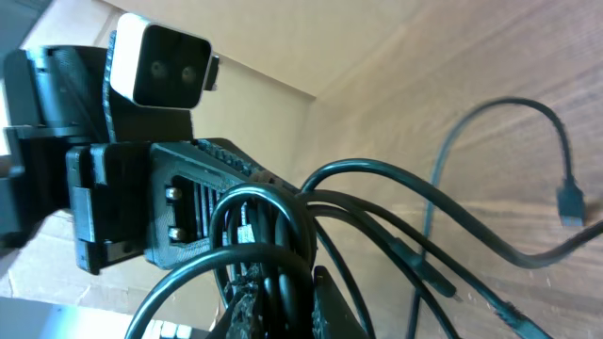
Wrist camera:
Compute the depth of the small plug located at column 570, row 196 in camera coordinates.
I'd estimate 23.8 centimeters.

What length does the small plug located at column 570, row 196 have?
I'd say 3.7 centimeters.

